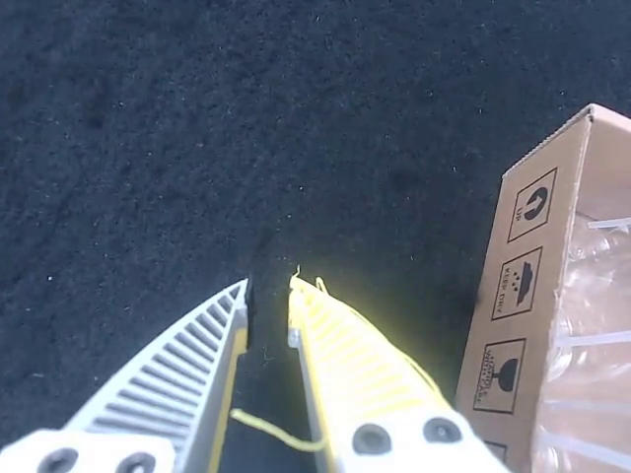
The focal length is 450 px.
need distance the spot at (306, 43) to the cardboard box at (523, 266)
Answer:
13.6 cm
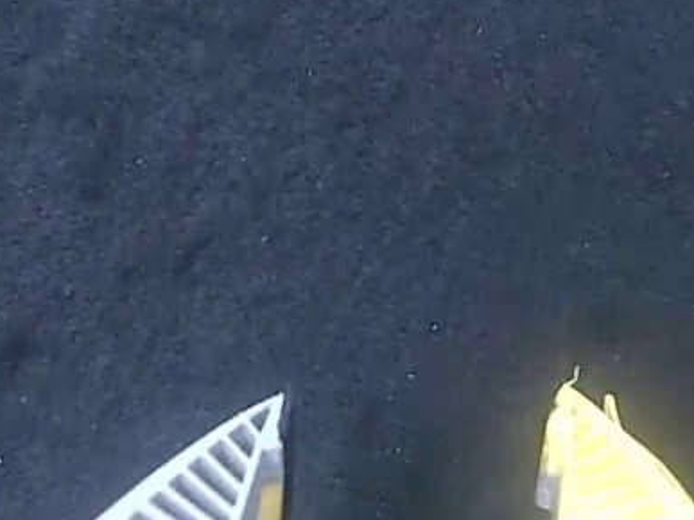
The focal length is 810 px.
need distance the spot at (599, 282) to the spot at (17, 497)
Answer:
13.4 cm
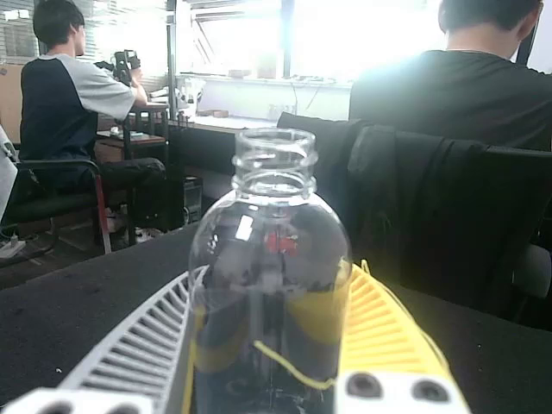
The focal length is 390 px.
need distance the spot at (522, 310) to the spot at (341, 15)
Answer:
192.9 cm
